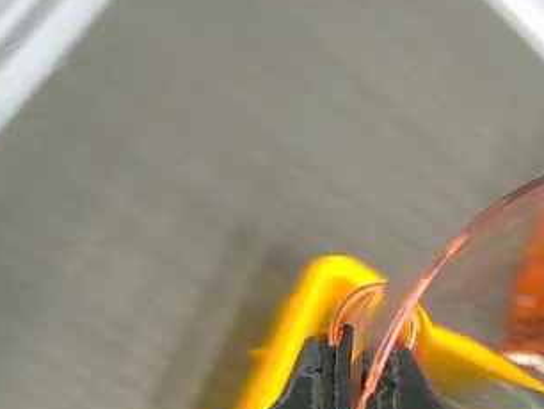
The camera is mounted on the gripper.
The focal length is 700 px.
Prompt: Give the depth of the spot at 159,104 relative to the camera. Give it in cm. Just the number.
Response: 44

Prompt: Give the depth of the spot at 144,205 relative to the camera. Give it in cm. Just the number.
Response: 42

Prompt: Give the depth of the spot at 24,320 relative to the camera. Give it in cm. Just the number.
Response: 37

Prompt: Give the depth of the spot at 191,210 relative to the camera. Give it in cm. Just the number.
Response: 43

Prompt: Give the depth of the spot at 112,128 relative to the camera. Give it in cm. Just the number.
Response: 42

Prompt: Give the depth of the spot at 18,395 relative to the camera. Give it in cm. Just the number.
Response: 36

